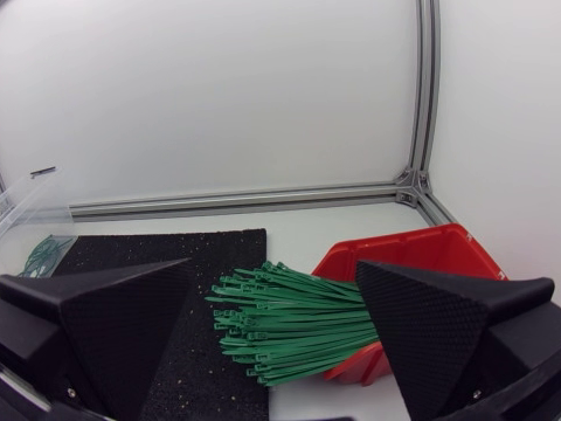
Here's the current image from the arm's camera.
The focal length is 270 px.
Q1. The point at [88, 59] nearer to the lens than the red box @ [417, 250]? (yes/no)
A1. no

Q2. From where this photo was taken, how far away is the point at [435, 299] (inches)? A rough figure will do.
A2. about 2 inches

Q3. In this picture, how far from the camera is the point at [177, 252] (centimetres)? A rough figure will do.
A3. about 48 centimetres

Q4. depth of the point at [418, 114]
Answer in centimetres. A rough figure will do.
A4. about 51 centimetres

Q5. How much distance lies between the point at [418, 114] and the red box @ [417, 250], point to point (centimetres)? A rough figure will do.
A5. about 35 centimetres

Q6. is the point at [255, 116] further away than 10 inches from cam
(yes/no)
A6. yes

